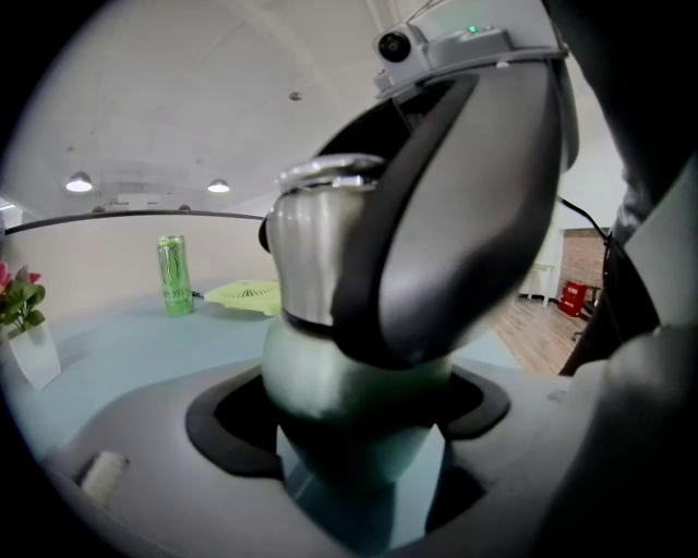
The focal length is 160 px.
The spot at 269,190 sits 382.1 cm from the camera.
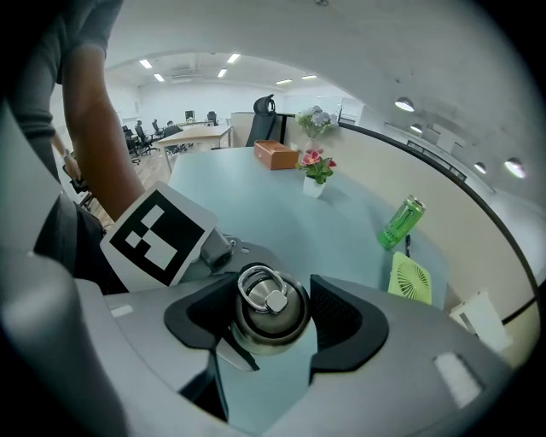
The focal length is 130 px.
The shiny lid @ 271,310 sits 7.5 cm from the camera.
